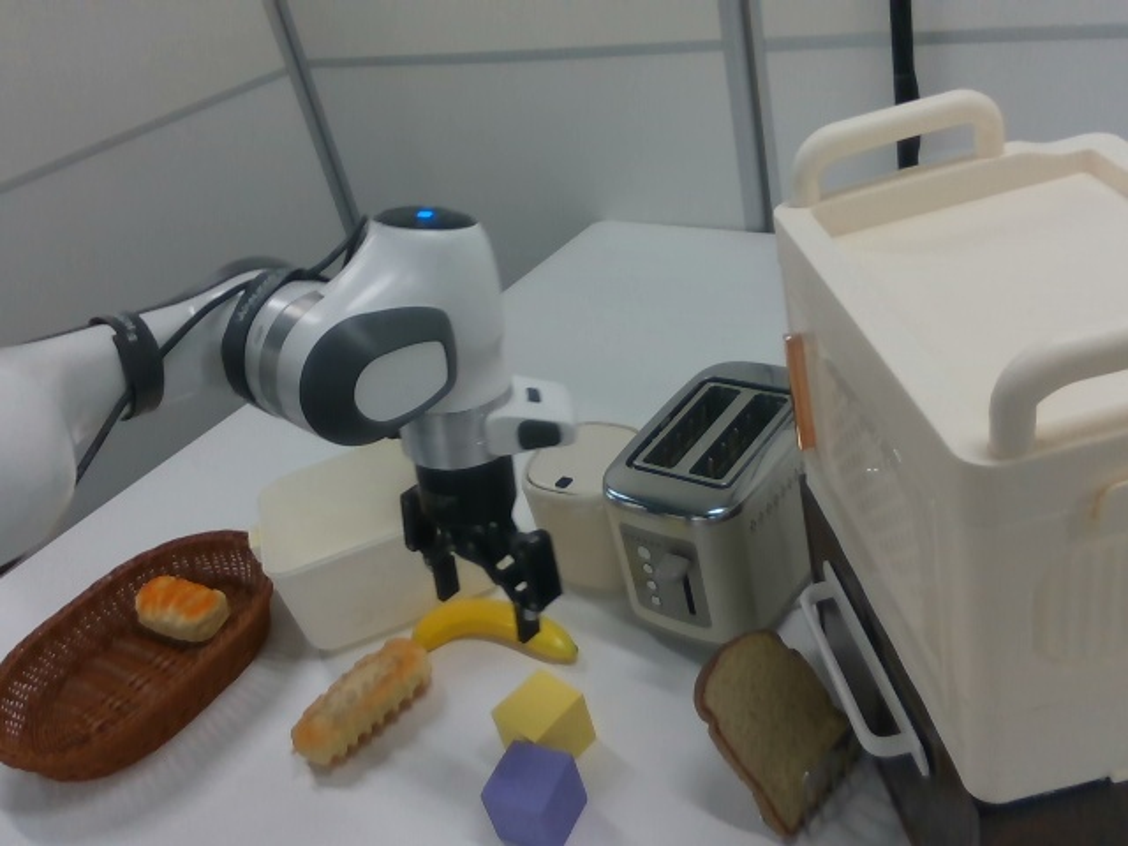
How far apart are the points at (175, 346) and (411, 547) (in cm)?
28.0
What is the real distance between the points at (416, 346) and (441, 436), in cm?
9.9
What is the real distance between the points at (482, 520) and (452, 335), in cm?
15.9
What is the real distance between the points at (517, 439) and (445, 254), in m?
0.150
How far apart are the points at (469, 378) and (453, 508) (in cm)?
10.9
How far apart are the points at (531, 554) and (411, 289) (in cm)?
22.6
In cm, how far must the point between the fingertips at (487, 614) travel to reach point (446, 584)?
4.5
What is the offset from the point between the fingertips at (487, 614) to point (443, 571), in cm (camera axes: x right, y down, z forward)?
-3.8, -3.4, 0.9
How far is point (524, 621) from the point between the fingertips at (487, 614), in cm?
5.5
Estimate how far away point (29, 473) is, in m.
0.521
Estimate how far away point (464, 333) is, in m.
0.714
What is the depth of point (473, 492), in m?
0.782
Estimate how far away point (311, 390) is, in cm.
64.8
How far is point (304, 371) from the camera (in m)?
0.646
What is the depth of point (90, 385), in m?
0.643
